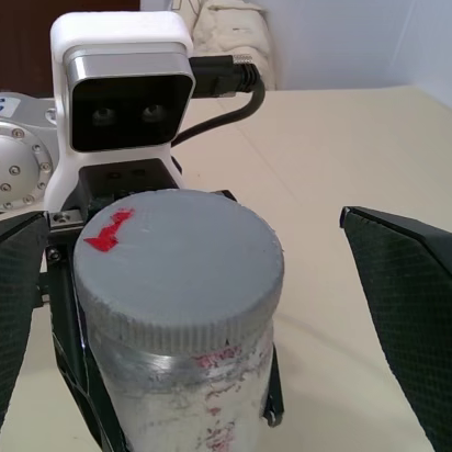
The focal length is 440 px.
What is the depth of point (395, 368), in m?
0.082
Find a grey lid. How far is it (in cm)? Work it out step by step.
Pixel: (187, 281)
Edges: (75, 272), (282, 272)
Apparent size = 282 − 75 = 207 px
True size ≈ 4.2 cm
Distance from the camera = focal length × true size / apparent size = 440 × 4.2 / 207 = 8.9 cm
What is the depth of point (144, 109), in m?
0.152
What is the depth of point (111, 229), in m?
0.096
